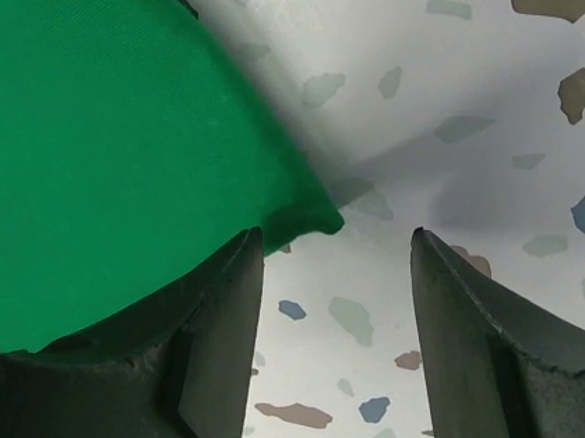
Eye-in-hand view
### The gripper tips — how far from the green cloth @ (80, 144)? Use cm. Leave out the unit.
9.0

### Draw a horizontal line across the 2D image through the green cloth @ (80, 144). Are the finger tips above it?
no

